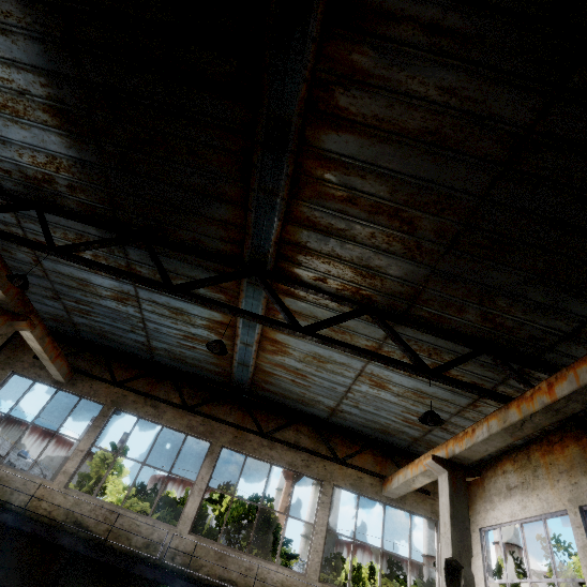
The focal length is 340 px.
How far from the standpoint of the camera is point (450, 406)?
1041 cm

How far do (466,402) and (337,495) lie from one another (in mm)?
39371

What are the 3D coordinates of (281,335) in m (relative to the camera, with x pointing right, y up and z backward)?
(-0.36, -1.22, -10.21)

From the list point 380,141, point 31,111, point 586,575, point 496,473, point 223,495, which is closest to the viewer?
point 380,141

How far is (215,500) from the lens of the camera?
80.9 ft

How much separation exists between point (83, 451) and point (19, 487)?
5.78 feet

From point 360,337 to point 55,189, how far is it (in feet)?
27.5

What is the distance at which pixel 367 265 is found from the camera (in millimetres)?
7336

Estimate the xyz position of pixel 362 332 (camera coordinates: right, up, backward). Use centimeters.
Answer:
(181, -100, -904)

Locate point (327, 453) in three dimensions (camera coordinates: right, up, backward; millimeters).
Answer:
(1237, -5796, -12829)

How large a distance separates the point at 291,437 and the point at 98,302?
8.32 m

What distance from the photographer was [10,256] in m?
10.6

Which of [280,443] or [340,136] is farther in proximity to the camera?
[280,443]

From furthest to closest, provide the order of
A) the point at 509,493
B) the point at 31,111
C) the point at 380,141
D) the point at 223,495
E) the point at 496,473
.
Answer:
the point at 223,495 → the point at 496,473 → the point at 509,493 → the point at 31,111 → the point at 380,141

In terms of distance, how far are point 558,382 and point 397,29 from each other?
623 centimetres

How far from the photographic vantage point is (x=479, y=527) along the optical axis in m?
11.6

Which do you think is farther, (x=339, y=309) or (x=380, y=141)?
(x=339, y=309)

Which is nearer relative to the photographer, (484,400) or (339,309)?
(339,309)

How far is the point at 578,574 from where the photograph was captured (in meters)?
14.2

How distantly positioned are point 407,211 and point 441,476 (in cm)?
687

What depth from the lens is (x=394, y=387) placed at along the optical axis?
1049 centimetres

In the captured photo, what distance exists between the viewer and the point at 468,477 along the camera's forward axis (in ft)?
28.7

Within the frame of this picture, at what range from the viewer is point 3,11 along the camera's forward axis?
5271 mm
